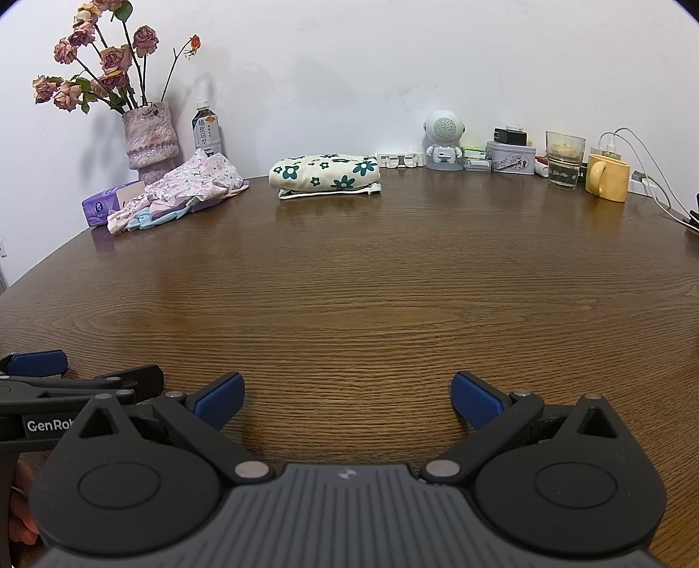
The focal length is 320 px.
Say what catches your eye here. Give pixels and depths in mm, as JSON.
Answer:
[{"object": "brown wooden table", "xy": [371, 284], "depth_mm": 258}]

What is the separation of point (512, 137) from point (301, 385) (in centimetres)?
68.9

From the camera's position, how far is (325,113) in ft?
2.171

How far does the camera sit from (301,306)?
241 mm

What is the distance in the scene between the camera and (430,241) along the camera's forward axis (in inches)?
12.63

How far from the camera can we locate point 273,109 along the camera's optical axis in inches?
26.04

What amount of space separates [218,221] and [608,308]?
485 millimetres

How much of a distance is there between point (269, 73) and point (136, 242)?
1.611 feet

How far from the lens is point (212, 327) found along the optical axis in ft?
0.739

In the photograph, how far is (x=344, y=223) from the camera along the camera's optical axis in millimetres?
384

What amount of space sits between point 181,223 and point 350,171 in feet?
0.913

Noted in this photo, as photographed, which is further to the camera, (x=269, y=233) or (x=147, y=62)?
(x=147, y=62)

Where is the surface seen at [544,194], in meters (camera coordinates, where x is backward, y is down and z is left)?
(-0.472, -0.174, -0.336)

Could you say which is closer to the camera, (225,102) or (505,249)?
(505,249)

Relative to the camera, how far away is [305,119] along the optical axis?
67.1cm

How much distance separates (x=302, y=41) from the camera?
570mm

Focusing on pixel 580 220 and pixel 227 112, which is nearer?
pixel 580 220

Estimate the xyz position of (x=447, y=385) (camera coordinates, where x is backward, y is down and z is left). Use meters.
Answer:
(-0.165, 0.048, -0.052)
